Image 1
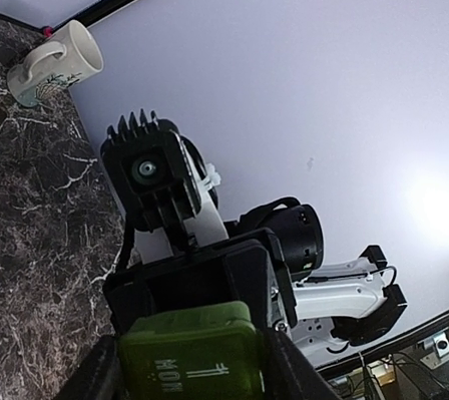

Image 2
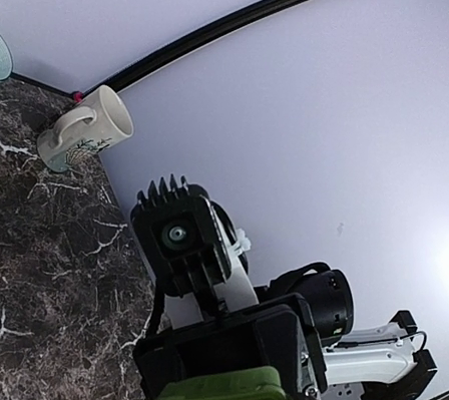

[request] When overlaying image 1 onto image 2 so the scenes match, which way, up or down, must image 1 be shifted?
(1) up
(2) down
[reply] 2
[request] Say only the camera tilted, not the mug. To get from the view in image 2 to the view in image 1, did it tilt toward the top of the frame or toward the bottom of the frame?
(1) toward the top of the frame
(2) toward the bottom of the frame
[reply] 2
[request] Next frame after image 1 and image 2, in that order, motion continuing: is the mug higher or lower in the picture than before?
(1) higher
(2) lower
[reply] 2
